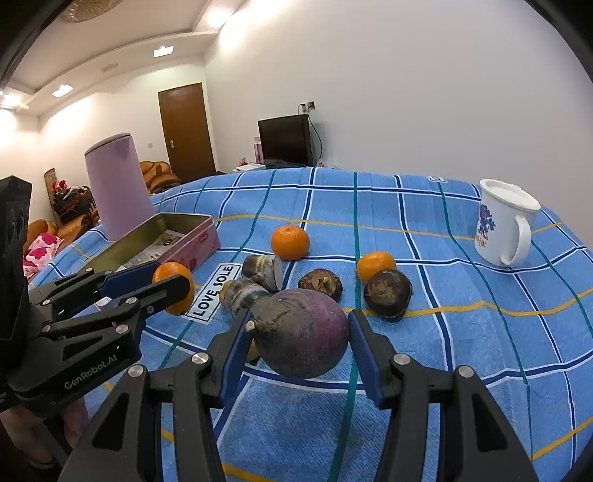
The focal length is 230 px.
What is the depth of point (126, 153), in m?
0.327
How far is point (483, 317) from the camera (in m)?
0.149
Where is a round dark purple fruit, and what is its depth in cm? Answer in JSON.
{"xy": [388, 290], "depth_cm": 18.1}
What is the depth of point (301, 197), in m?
0.376
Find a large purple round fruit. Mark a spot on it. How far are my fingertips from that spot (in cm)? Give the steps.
Where the fingertips would meet: pixel (300, 318), depth ≈ 12.9 cm
Large purple round fruit: pixel (299, 328), depth ≈ 9.7 cm
Ahead = object depth − fingertip depth = 9.7 − 12.9 = -3.2 cm
Right of the fingertips ≈ -0.1 cm
Down from the fingertips ≈ -0.4 cm
Total distance = √(ahead² + right² + down²) = √((-3.2)² + (-0.1)² + (-0.4)²) = 3.2 cm
